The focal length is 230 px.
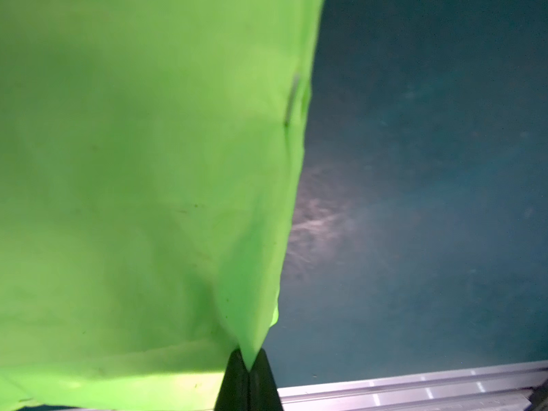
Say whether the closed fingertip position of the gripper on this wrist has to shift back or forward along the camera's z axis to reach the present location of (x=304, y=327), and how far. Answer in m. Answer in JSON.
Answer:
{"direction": "forward", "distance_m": 0.052}

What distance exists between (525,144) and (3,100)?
210mm

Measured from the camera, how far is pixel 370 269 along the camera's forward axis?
135mm

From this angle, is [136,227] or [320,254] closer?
[136,227]

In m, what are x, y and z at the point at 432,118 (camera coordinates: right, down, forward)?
(0.066, -0.034, 0.103)

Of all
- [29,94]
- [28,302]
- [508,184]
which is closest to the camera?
[29,94]

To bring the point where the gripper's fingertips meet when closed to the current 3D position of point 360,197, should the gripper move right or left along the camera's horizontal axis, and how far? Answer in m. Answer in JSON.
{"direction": "right", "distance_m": 0.048}

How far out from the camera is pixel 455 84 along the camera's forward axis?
99 mm

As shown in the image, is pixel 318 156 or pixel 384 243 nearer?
pixel 318 156

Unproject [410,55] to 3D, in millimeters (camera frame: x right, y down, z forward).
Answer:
(50, -51, 90)

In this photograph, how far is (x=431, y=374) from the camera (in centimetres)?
20.6

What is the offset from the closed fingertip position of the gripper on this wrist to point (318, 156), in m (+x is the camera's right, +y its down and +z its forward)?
(0.027, -0.071, 0.004)

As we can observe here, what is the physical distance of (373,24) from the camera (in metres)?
0.082

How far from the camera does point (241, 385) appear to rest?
0.069 meters

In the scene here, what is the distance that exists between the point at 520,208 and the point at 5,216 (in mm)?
242

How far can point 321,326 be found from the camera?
148 mm

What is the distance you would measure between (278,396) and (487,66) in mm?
135

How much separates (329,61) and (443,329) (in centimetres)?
19.2

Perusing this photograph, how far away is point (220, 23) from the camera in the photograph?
6.9cm

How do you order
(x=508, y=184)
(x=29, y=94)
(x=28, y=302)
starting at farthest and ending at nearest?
(x=508, y=184), (x=28, y=302), (x=29, y=94)

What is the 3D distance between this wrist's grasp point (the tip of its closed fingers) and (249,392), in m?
0.026

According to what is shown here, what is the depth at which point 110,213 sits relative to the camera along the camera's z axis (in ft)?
0.282

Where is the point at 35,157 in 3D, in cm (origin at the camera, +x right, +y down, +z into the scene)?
(-8.4, -1.6, 7.4)

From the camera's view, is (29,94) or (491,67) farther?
(491,67)

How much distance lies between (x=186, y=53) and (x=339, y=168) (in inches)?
2.80

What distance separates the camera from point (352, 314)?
0.490ft
